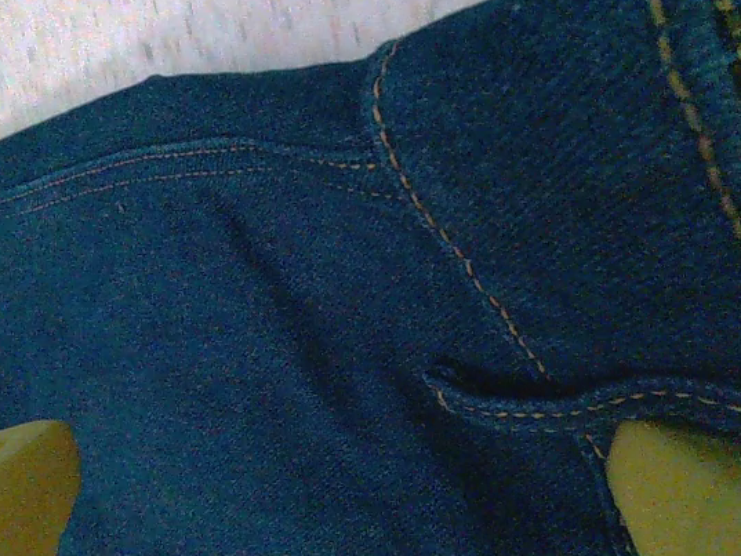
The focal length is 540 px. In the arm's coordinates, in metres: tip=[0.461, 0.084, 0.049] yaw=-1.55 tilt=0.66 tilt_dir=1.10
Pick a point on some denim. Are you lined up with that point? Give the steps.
Denim: pixel (345, 313)
Going straight down, the gripper lands at: (416, 391)
Error right in the picture ≈ -0.019 m
Error up in the picture ≈ 0.014 m
Picture right, in the arm's axes = (cos(yaw), sin(yaw)) = (cos(-1.55), sin(-1.55)) = (0.021, -1.000)
Picture up, in the arm's axes = (-sin(yaw), cos(yaw)) = (1.000, 0.021)
Move = error right × picture right + error up × picture up = -0.019 × (0.021, -1.000) + 0.014 × (1.000, 0.021) = (0.014, 0.019) m
Goal = tip + move = (0.461, 0.084) + (0.014, 0.019) = (0.475, 0.103) m
Length of the move = √(0.014² + 0.019²) = 0.024 m
Lined up (within 0.02 m)? 0.024 ≥ 0.02, so no
